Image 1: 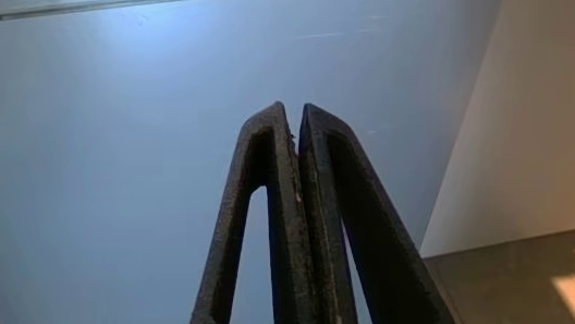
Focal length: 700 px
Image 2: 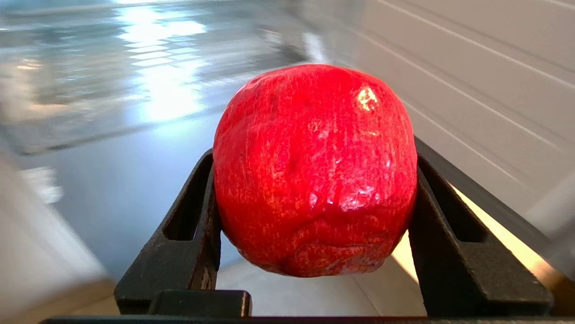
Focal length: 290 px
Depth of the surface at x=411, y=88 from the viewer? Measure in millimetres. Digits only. 386
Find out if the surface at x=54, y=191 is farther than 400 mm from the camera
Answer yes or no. yes
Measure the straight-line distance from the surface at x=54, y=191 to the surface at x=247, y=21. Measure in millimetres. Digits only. 500
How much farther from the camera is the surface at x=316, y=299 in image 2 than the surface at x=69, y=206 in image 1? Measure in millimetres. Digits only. 239
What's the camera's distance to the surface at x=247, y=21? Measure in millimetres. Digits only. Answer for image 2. 584
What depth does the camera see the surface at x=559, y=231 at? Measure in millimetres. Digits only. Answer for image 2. 295
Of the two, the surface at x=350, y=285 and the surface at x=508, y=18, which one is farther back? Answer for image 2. surface at x=350, y=285
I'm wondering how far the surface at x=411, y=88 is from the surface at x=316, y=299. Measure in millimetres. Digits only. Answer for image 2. 859
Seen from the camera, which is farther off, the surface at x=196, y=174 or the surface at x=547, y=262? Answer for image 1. surface at x=547, y=262
